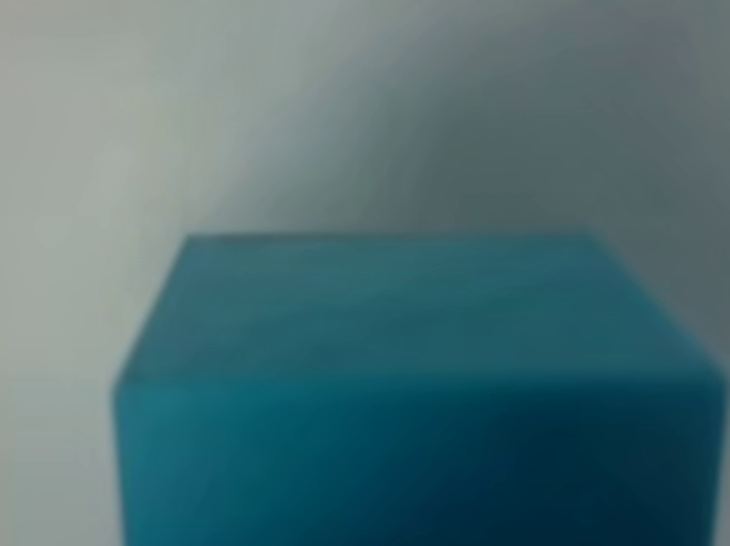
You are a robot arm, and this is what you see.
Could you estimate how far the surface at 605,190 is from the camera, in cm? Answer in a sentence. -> From the viewpoint of this photo, the surface at 605,190 is 22.5 cm away.
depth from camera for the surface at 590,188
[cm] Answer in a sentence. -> The surface at 590,188 has a depth from the camera of 22.5 cm.
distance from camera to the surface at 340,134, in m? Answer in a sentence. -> Seen from the camera, the surface at 340,134 lies at a depth of 0.223 m.
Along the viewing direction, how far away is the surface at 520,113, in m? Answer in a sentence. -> Seen from the camera, the surface at 520,113 lies at a depth of 0.223 m.
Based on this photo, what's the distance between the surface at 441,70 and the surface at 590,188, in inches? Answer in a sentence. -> The distance separating the surface at 441,70 and the surface at 590,188 is roughly 1.5 in.
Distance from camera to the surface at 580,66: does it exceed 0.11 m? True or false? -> true
